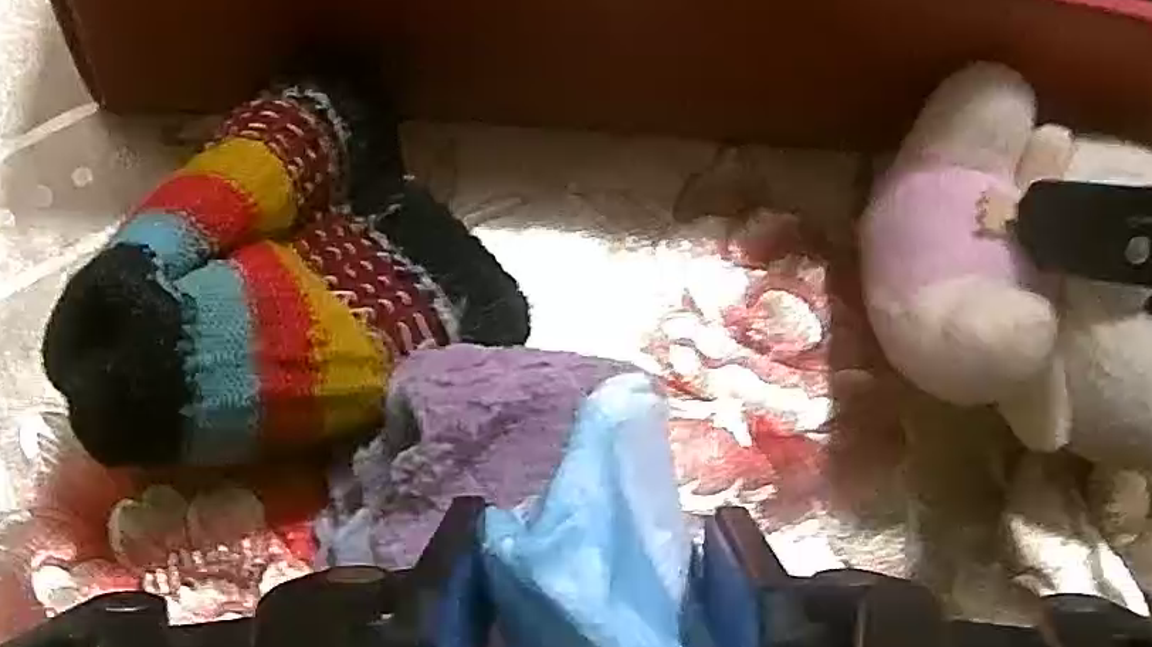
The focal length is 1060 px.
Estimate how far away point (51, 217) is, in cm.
20.7
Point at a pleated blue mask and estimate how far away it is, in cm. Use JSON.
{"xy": [602, 579], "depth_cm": 12.5}
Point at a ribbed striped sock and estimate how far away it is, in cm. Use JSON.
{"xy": [264, 322], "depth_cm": 16.6}
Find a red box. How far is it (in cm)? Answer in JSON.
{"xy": [610, 10], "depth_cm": 20.1}
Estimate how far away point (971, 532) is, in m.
0.226
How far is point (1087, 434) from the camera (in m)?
0.206
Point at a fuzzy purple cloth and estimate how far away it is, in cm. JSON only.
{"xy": [491, 429], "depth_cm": 16.8}
